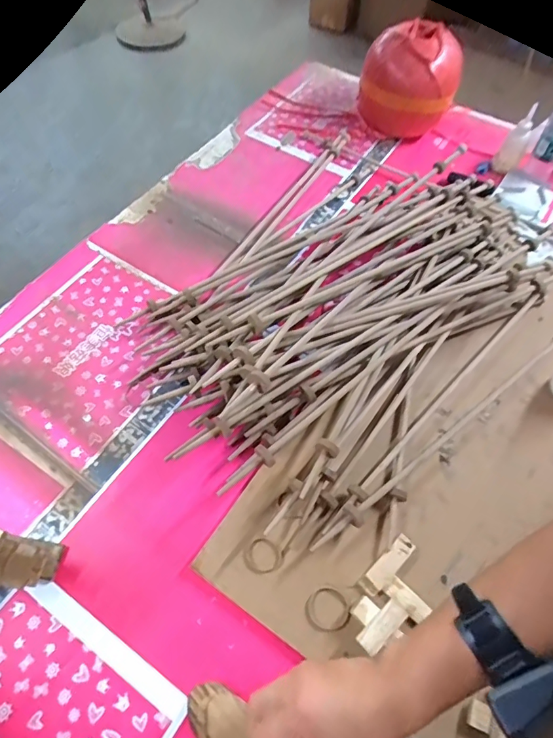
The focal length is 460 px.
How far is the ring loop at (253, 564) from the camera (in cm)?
65.0
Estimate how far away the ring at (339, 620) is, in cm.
61.8
